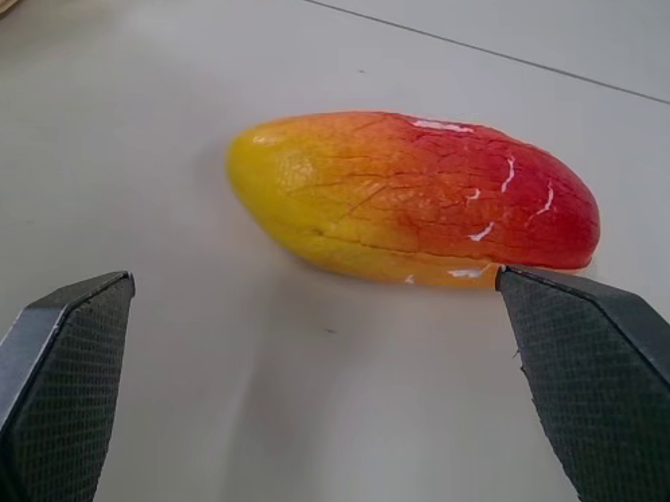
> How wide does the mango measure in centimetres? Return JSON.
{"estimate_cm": 4.9}
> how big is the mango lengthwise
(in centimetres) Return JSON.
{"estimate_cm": 10.9}
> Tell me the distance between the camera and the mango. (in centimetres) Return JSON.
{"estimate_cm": 14.0}
